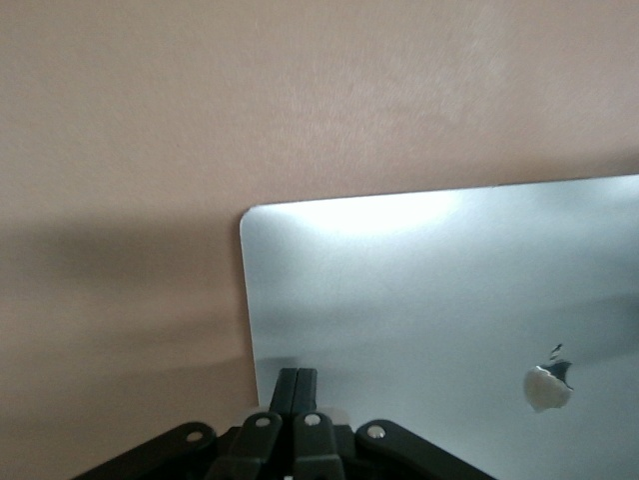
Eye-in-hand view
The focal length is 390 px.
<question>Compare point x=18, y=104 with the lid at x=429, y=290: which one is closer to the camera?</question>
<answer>Point x=18, y=104, by the look of it.</answer>
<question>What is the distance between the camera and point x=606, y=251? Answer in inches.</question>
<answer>It's roughly 8.1 in from the lens.</answer>
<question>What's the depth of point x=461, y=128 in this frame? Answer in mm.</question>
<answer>Its depth is about 184 mm.</answer>
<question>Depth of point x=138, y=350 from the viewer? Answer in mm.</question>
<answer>171 mm or so.</answer>
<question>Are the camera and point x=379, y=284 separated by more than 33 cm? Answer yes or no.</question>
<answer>No.</answer>
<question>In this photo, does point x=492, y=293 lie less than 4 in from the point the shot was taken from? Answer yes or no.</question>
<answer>No.</answer>
